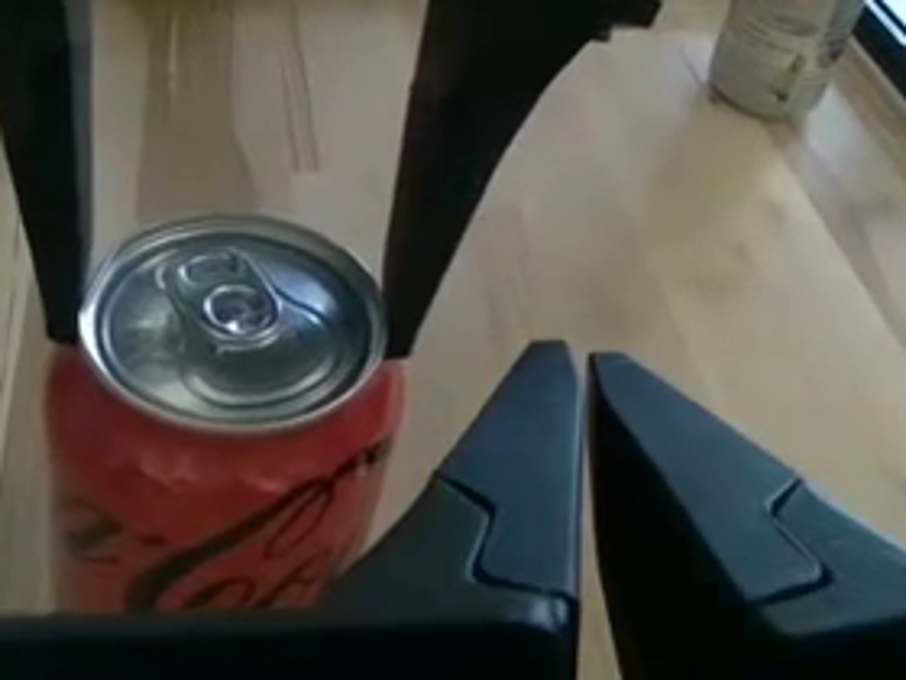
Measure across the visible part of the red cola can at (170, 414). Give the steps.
Actual size ~ 6.1 cm
Edges: (46, 414), (396, 414)
Size in pixels = 396 - 46 = 350 px
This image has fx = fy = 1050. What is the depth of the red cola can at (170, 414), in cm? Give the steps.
Distance from the camera = focal length * actual size / size in pixels = 1050 * 6.1 / 350 = 18.3 cm
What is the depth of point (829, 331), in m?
0.402
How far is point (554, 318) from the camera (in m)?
0.380
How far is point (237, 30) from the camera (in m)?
0.484
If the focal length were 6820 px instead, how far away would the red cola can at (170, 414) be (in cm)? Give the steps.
Distance from the camera = focal length * actual size / size in pixels = 6820 * 6.1 / 350 = 118.9 cm
